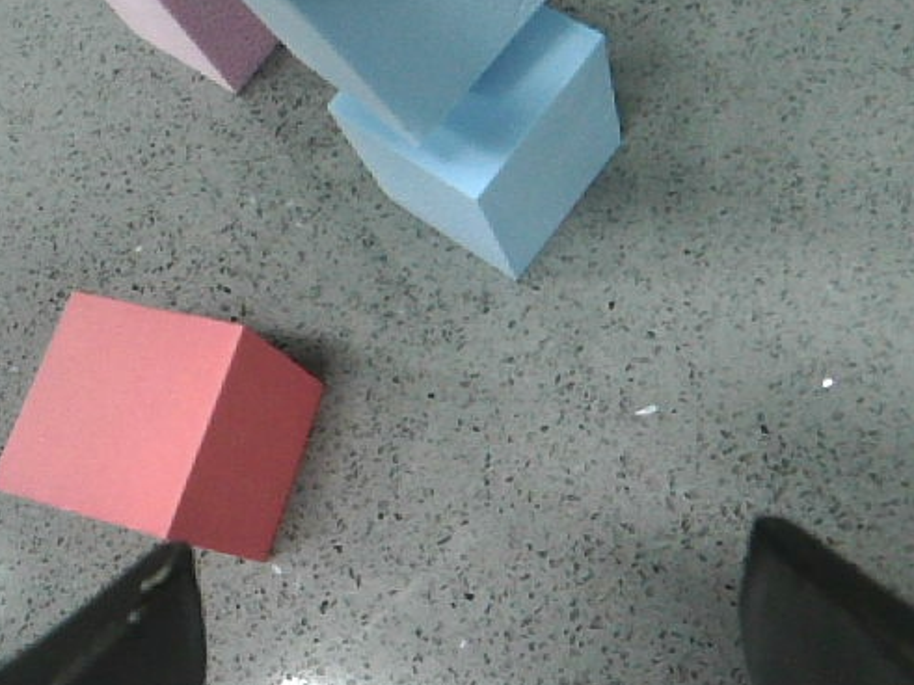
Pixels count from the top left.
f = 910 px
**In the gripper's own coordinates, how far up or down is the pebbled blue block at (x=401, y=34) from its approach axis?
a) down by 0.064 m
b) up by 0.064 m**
b

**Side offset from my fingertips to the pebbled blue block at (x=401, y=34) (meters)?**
Left by 0.018 m

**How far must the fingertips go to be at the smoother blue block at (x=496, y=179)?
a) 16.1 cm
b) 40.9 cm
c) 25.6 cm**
a

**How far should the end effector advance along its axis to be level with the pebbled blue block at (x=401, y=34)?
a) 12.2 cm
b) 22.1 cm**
a

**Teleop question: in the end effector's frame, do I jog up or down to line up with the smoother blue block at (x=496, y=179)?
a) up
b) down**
a

